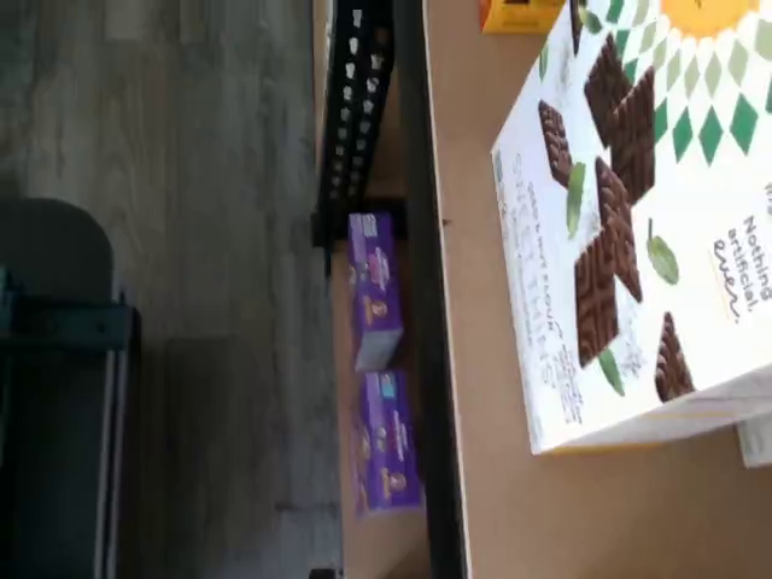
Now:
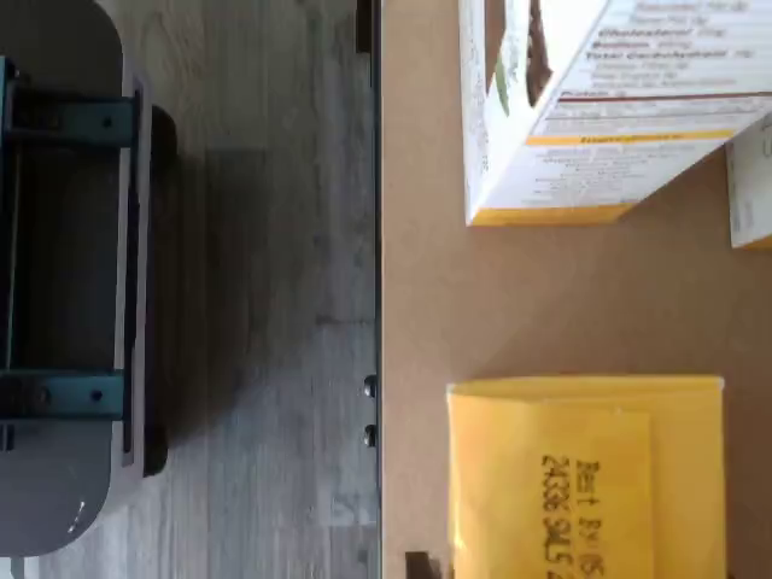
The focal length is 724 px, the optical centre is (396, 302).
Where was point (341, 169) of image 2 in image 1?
[299, 355]
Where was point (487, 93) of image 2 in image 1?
[583, 367]
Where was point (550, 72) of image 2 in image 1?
[693, 389]
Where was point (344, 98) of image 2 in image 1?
[301, 289]
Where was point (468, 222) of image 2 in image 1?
[536, 450]
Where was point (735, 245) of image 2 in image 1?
[747, 464]
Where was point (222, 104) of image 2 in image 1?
[183, 296]
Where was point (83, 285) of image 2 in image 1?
[64, 489]
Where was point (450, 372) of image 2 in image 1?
out of view
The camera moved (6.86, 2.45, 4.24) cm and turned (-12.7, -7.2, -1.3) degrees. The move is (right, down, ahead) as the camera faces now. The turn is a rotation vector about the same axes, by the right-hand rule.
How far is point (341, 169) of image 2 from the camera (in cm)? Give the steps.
In image 1: (299, 355)
Lens distortion: small
Without the rotation = (299, 355) rotated by (12.7, 7.2, 1.3) degrees = (391, 192)
Shift in x = 391 - 341 = 50 px
Pixels from centre = 391 - 396 = -5 px
Depth = (focal length * move right - pixels from centre * move ahead) / shift = (724 * 6.86 - (-5) * 4.24) / 50 = (4966.64 - (-21.2)) / 50 = 4987.84 / 50 = 99.8 cm
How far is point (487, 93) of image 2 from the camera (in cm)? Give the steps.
In image 1: (583, 367)
Lens distortion: small
Without the rotation = (583, 367) rotated by (12.7, 7.2, 1.3) degrees = (685, 210)
Shift in x = 685 - 487 = 198 px
Pixels from centre = 685 - 396 = 289 px
Depth = (focal length * move right - pixels from centre * move ahead) / shift = (724 * 6.86 - 289 * 4.24) / 198 = (4966.64 - 1225.36) / 198 = 3741.28 / 198 = 18.9 cm
